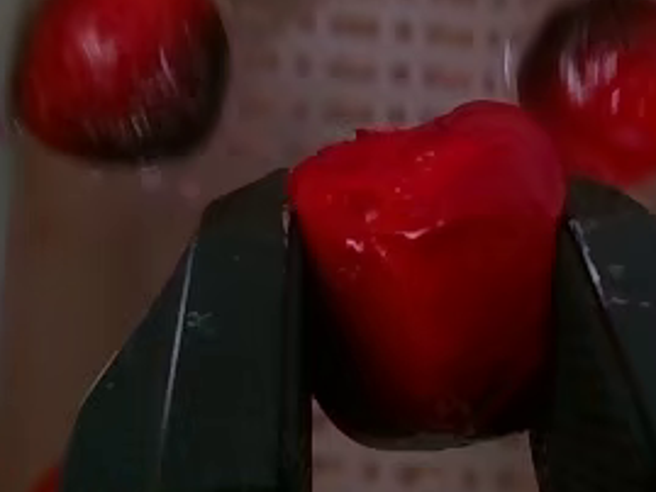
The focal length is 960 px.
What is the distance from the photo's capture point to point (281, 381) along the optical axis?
64 millimetres

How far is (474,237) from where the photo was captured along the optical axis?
2.92 inches

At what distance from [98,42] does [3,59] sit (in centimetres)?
1.3

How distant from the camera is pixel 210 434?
6.2cm

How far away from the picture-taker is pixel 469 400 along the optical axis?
77 mm

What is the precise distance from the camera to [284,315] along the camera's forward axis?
0.07 m

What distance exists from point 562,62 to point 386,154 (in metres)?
0.06

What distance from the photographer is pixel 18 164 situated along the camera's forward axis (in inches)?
5.38

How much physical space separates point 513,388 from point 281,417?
2.4 cm

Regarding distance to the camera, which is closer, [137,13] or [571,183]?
[571,183]

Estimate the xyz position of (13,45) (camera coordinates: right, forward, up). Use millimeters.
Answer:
(-42, 125, 27)

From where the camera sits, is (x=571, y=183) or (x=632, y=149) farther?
(x=632, y=149)

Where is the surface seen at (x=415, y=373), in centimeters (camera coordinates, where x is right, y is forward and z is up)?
(0.7, 7.7, -1.0)

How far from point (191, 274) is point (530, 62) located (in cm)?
8.1

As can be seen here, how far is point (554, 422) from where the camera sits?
0.08 meters

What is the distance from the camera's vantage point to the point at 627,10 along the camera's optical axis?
0.13 meters

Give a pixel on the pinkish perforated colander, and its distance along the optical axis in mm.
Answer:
[367,45], 153 mm
